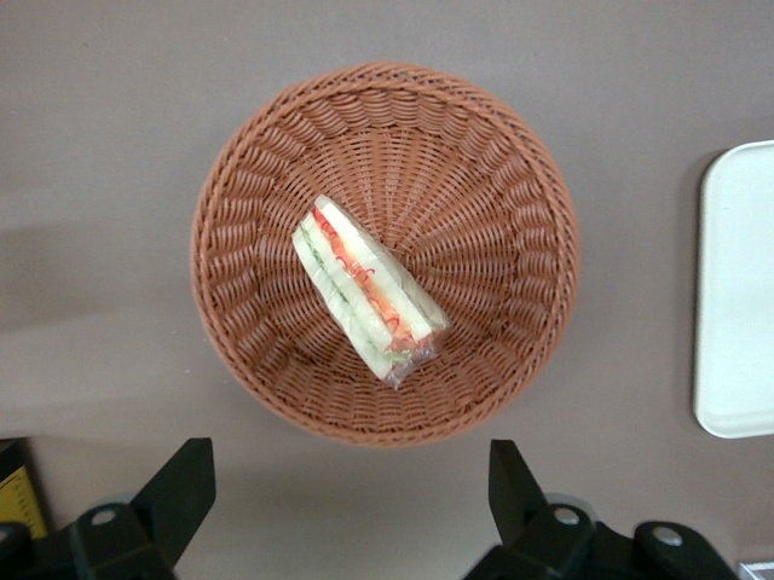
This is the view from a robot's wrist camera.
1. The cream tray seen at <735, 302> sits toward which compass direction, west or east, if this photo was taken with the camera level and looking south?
West
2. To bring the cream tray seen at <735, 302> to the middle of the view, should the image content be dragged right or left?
Left
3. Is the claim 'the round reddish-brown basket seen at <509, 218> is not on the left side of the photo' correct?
Yes
